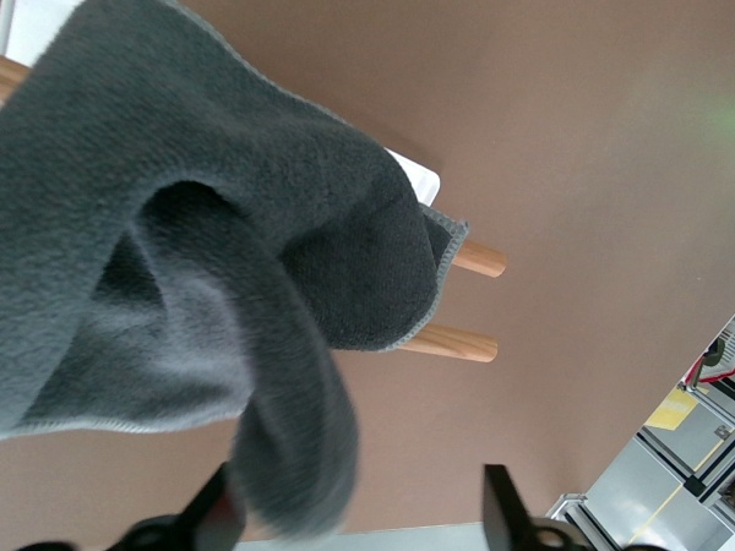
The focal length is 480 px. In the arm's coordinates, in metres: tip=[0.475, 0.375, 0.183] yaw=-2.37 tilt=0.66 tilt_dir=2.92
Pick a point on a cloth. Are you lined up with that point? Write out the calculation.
Cloth: at (185, 245)
Spot straight below the gripper: (263, 240)
Error right in the picture ≈ -0.034 m
Error up in the picture ≈ 0.096 m
Picture right, in the arm's axes = (cos(yaw), sin(yaw)) = (cos(-2.37), sin(-2.37)) = (-0.717, -0.697)
Picture up, in the arm's axes = (-sin(yaw), cos(yaw)) = (0.697, -0.717)
Move = error right · picture right + error up · picture up = -0.034 · (-0.717, -0.697) + 0.096 · (0.697, -0.717) = (0.091, -0.045) m
Goal = tip + move = (0.475, 0.375) + (0.091, -0.045) = (0.566, 0.330) m
Distance to move = √(0.091² + (-0.045)²) = 0.102 m
Lined up (within 0.02 m)? 0.102 ≥ 0.02, so no
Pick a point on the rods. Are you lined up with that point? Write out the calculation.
Rods: at (472, 257)
Spot straight below the gripper: (263, 240)
Error right in the picture ≈ 0.092 m
Error up in the picture ≈ 0.019 m (measured parallel to the ground, though from here the point appears below the landing spot)
Picture right, in the arm's axes = (cos(yaw), sin(yaw)) = (cos(-2.37), sin(-2.37)) = (-0.717, -0.697)
Picture up, in the arm's axes = (-sin(yaw), cos(yaw)) = (0.697, -0.717)
Move = error right · picture right + error up · picture up = 0.092 · (-0.717, -0.697) + 0.019 · (0.697, -0.717) = (-0.053, -0.078) m
Goal = tip + move = (0.475, 0.375) + (-0.053, -0.078) = (0.422, 0.297) m
Distance to move = √((-0.053)² + (-0.078)²) = 0.094 m
Lined up (within 0.02 m)? 0.094 ≥ 0.02, so no
